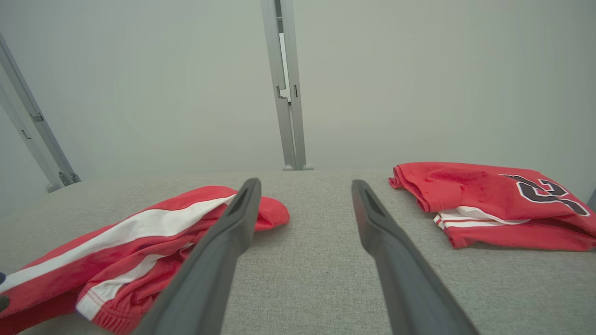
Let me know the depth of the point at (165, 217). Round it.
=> approx. 0.25 m
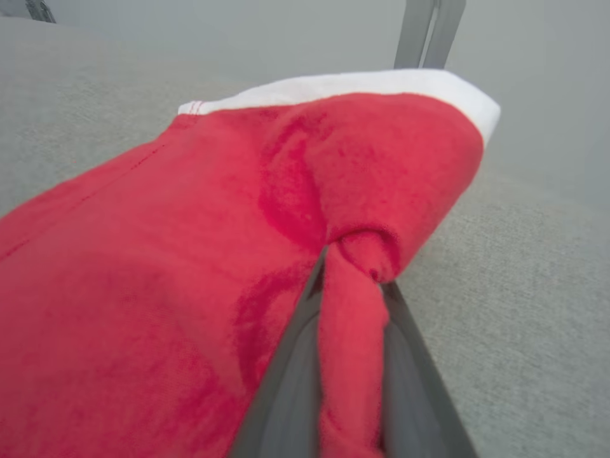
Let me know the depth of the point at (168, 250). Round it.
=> approx. 0.13 m
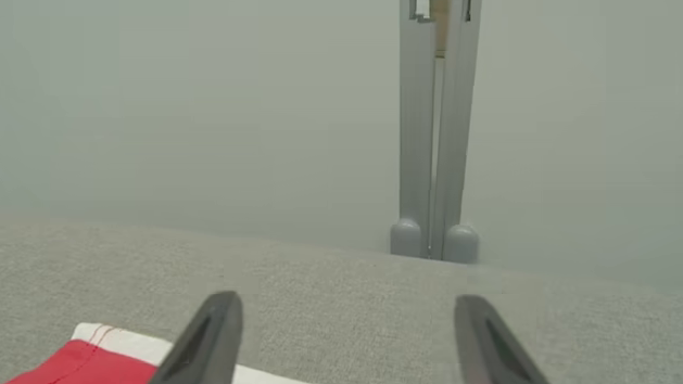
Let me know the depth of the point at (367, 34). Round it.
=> approx. 0.59 m
